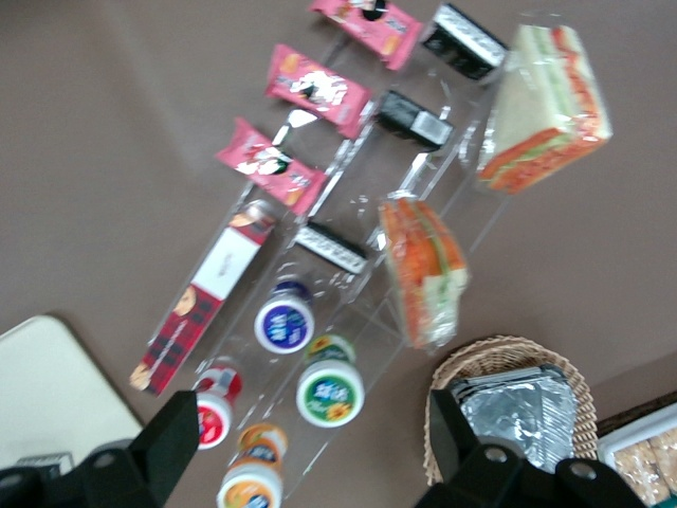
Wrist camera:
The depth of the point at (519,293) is 573 mm.
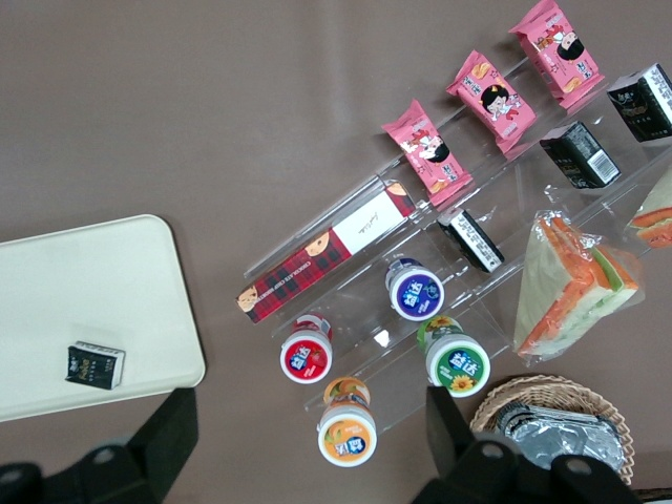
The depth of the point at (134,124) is 563 mm.
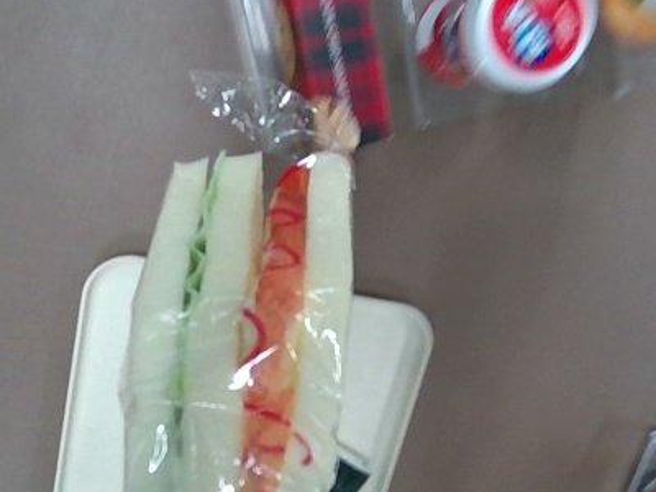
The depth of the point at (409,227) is 479 mm.
